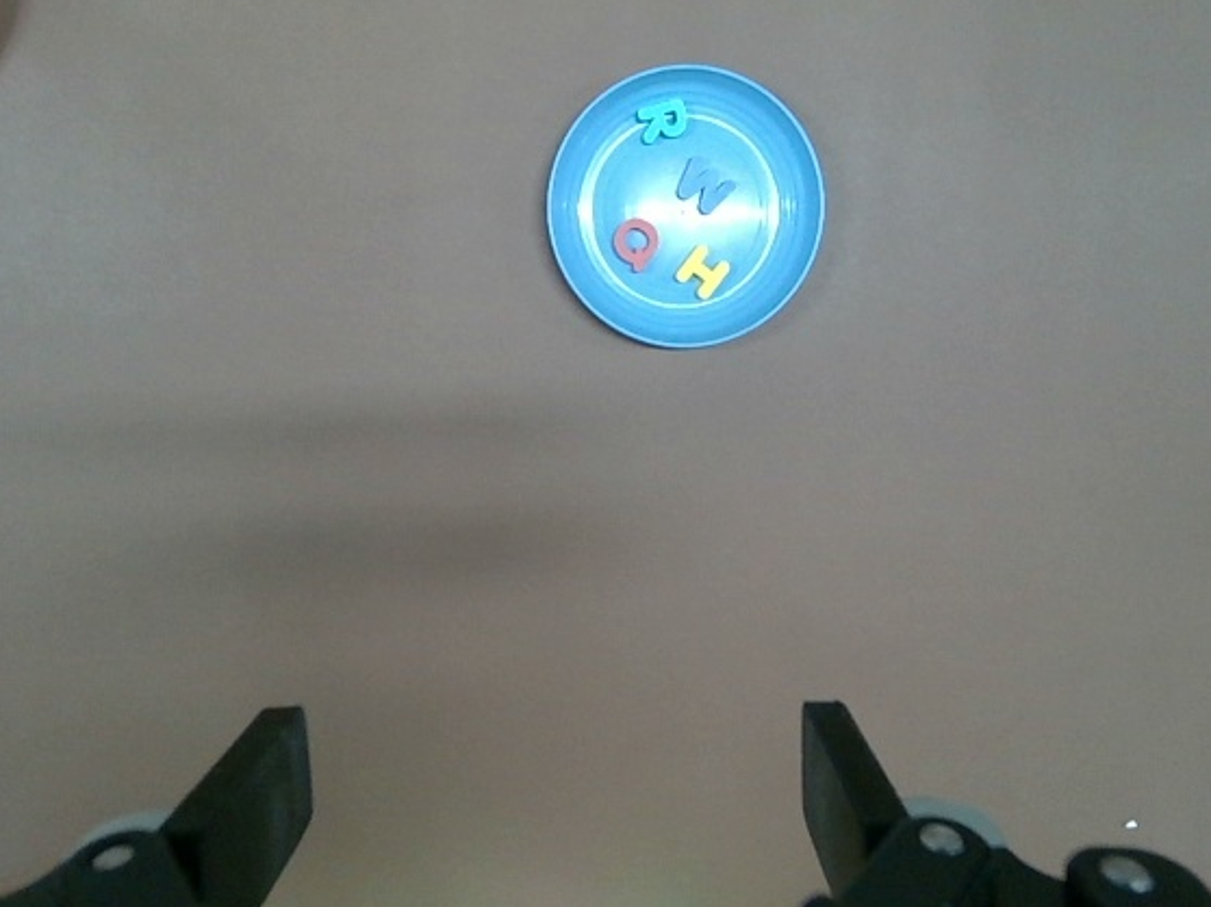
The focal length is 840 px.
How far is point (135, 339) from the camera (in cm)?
62.4
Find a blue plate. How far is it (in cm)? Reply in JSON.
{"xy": [686, 187], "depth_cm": 61.2}
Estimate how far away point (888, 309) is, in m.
0.63
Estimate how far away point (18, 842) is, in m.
0.68
